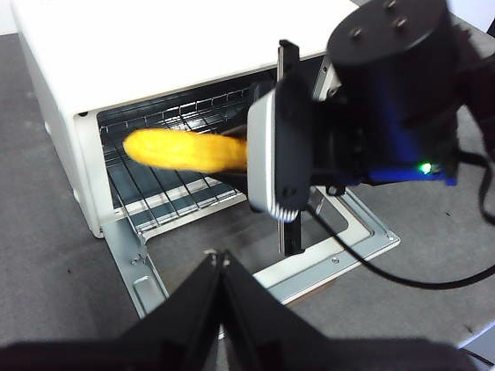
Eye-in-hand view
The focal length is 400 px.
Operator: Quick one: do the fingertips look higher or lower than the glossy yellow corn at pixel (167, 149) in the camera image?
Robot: Lower
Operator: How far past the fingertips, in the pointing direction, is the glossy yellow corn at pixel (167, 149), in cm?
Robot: 13.0 cm
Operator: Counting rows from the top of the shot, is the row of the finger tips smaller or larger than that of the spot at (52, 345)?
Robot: Smaller
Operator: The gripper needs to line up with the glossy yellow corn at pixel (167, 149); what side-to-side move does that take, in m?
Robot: Left: 0.033 m
